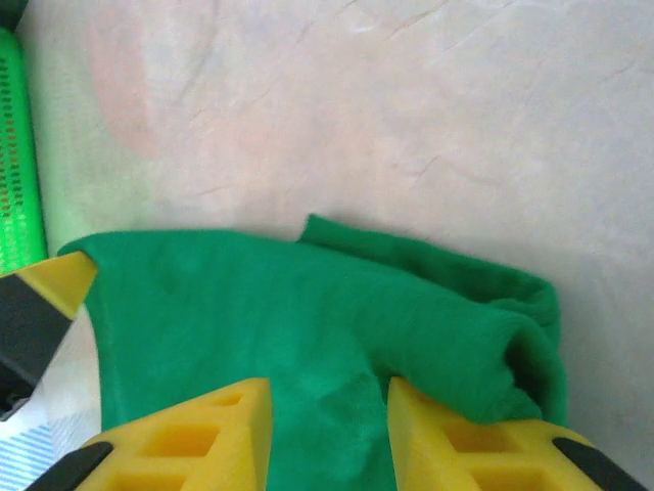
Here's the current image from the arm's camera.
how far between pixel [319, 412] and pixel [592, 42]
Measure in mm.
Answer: 126
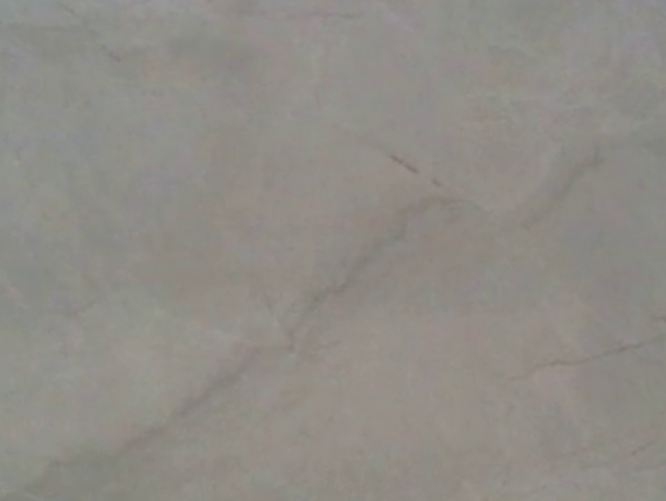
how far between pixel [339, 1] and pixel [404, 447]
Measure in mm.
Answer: 142
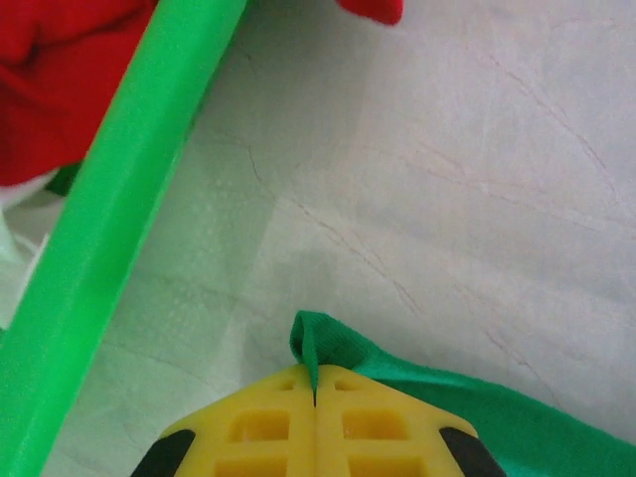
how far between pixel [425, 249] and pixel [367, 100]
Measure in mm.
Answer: 74
